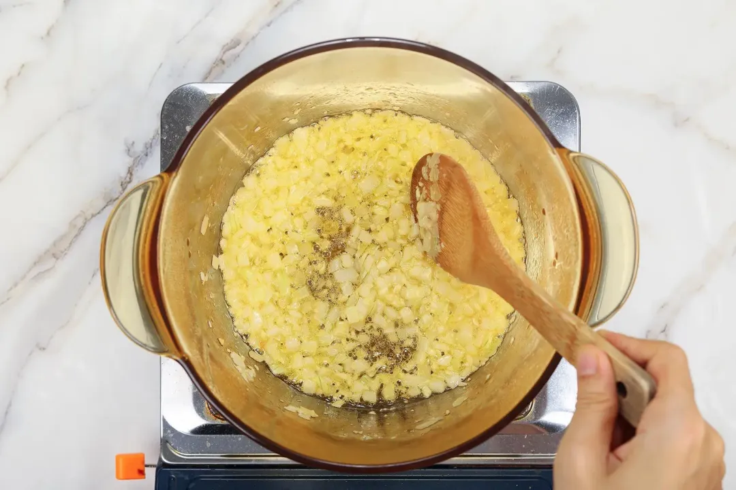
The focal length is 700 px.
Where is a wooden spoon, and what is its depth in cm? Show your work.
Pixel: (503, 275)
Edges: (413, 173), (642, 412)
Size in pixels = √((642 - 413)² + (412 - 173)²) = 331 px
Physical size ≈ 19.4 cm
Distance = focal length · physical size / size in pixels = 700 · 19.4 / 331 = 41.0 cm
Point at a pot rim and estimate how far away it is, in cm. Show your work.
Pixel: (225, 101)
Edges: (346, 39), (378, 471)
Size in pixels = √((378 - 346)² + (471 - 39)²) = 433 px
Physical size ≈ 24.6 cm
Distance = focal length · physical size / size in pixels = 700 · 24.6 / 433 = 39.8 cm
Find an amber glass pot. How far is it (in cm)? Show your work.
Pixel: (336, 86)
Edges: (104, 273), (634, 218)
Size in pixels = √((634 - 104)² + (273 - 218)²) = 533 px
Physical size ≈ 32.1 cm
Distance = focal length · physical size / size in pixels = 700 · 32.1 / 533 = 42.2 cm
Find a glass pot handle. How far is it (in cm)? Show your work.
Pixel: (135, 267)
Edges: (132, 190), (140, 345)
Size in pixels = √((140 - 132)² + (345 - 190)²) = 155 px
Physical size ≈ 8.7 cm
Distance = focal length · physical size / size in pixels = 700 · 8.7 / 155 = 39.3 cm
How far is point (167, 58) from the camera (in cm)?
53.9
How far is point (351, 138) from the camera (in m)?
0.478
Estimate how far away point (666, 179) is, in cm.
54.4
